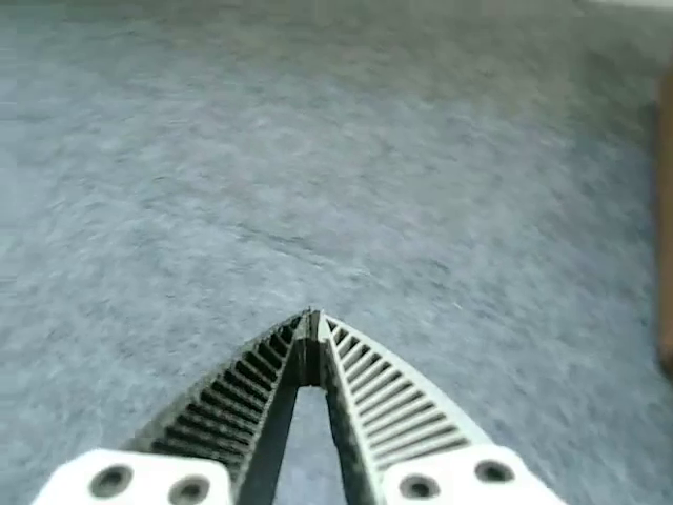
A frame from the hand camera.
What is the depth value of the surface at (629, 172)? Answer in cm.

24.8 cm

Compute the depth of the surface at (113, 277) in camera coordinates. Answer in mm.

217 mm

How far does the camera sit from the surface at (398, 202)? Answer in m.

0.239 m

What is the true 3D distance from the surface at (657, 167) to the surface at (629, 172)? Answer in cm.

1.5 cm

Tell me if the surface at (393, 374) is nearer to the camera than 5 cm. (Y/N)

N

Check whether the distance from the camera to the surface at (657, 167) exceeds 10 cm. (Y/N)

Y

